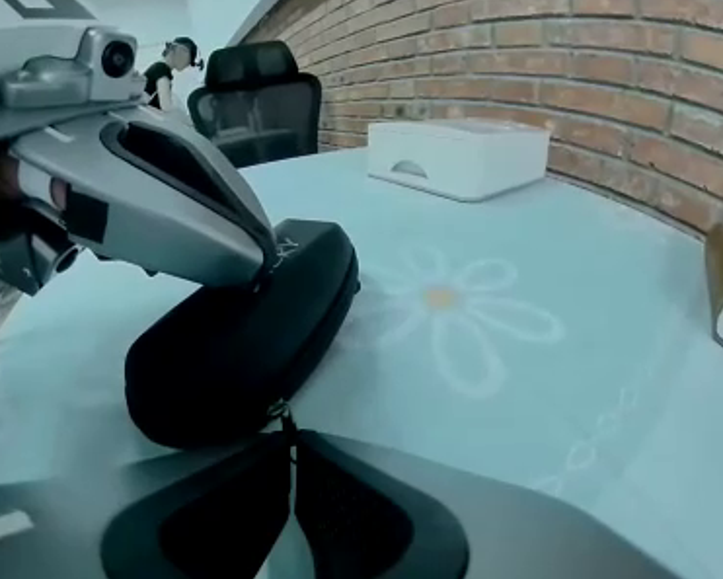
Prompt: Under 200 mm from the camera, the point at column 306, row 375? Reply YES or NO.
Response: YES.

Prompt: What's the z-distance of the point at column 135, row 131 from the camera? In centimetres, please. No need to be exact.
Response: 10 cm.

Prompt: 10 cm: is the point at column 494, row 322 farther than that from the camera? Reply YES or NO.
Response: YES.

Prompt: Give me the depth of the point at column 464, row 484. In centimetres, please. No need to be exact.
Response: 12 cm.

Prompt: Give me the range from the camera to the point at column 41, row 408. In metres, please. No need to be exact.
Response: 0.10 m.

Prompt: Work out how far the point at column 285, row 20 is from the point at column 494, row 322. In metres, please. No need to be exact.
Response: 1.77 m.

